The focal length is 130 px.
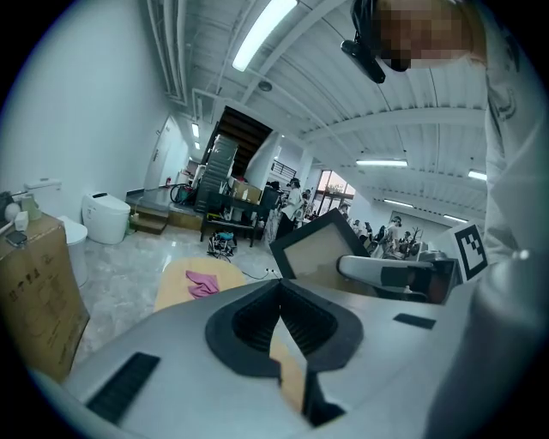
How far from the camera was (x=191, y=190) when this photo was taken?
108.17 inches

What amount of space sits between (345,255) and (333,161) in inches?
171.41

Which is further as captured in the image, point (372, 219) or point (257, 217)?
point (372, 219)

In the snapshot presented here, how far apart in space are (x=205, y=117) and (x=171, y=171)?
2.651 meters

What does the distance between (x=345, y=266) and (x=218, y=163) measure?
9.419ft

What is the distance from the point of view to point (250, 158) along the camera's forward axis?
12.727 feet

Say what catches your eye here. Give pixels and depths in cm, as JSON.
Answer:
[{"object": "crumpled pink cloth", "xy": [203, 284], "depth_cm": 57.4}]

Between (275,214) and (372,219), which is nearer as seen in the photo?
(275,214)

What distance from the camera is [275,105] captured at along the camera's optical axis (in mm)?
2128

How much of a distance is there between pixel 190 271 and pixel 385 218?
269.87 inches

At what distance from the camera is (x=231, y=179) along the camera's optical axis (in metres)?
3.192

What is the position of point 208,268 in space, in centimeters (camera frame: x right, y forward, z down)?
(-44.5, 74.3, 32.7)

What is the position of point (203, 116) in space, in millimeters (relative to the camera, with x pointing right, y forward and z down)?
(-2033, 2747, -2815)

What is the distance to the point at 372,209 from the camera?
5.273 metres

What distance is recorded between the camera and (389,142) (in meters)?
1.872

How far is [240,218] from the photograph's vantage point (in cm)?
291.8

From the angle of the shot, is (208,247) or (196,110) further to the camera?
(196,110)

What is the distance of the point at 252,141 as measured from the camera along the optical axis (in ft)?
10.399
